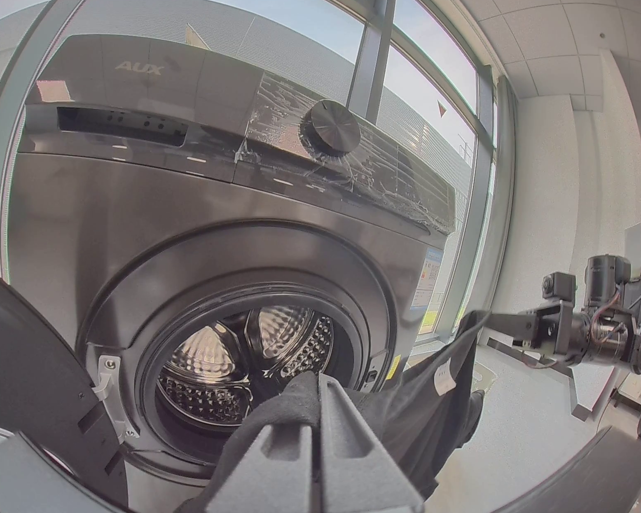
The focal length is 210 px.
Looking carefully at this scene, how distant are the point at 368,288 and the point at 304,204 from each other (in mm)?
150

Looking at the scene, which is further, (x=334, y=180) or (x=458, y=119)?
(x=458, y=119)

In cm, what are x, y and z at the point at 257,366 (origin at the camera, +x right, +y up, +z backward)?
(-18.0, -31.6, -55.6)

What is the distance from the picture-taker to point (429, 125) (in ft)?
4.11

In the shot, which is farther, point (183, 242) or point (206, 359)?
point (206, 359)

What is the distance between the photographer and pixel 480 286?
171.5 centimetres

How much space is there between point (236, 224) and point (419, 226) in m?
0.26

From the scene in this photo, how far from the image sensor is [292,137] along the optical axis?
0.590 ft

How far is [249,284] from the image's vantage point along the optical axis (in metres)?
0.21

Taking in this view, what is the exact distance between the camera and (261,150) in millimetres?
169

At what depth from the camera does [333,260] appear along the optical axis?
0.25 m

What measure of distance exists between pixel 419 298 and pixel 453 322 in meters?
1.85

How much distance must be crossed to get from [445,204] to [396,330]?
0.23 metres

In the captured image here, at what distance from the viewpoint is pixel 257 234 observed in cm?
19.6

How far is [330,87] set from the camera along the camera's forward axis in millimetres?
863

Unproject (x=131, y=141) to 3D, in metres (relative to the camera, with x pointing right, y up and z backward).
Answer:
(-0.146, 0.092, -0.119)

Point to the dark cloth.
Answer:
[418,409]

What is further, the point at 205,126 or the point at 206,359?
the point at 206,359
